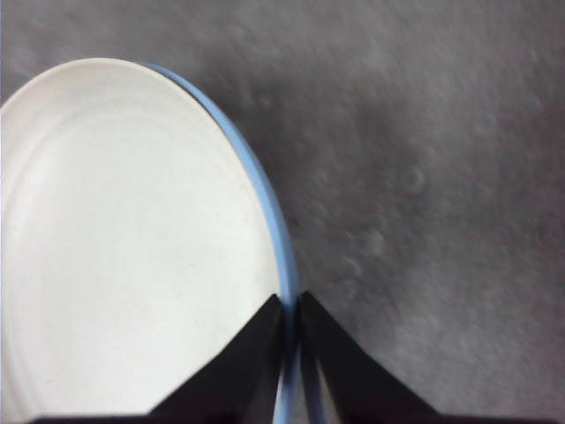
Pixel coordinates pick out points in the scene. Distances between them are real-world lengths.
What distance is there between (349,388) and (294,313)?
40 millimetres

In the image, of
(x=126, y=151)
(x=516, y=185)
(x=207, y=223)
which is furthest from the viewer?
(x=516, y=185)

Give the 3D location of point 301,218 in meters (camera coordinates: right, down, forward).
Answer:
(0.007, 0.005, 0.243)

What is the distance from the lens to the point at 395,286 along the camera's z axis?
22.0cm

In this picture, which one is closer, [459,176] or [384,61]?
[459,176]

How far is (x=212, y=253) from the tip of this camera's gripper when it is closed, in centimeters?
3.7

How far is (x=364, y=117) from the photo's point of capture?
0.245 m

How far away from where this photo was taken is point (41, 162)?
18.8 cm

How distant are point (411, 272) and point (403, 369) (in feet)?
0.168

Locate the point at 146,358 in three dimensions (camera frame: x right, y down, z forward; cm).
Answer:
(-5.7, 5.9, 15.9)

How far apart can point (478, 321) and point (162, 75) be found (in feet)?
0.615

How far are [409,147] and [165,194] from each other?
14.6 cm

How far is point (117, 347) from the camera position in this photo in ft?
0.542

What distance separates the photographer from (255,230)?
0.434 ft

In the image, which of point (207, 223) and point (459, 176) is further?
point (459, 176)

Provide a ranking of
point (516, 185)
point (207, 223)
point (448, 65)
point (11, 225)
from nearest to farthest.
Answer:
point (207, 223) < point (11, 225) < point (516, 185) < point (448, 65)

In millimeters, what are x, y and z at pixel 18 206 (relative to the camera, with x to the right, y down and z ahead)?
(-130, -2, 191)

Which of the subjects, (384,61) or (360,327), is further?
(384,61)

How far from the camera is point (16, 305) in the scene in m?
0.193

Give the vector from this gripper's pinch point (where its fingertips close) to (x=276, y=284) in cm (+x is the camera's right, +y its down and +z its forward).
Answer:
(-0.5, -0.6, 0.3)

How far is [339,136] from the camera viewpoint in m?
0.248

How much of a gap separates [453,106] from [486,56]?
3.4 cm

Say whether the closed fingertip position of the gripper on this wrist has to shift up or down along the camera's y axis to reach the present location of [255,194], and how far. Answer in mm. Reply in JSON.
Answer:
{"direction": "up", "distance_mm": 35}

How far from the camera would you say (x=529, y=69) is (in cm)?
22.2

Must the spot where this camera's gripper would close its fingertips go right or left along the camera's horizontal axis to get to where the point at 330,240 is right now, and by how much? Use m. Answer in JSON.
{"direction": "right", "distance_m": 0.023}

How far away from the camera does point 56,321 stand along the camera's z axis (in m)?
0.183

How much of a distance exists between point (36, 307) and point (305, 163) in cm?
16.2
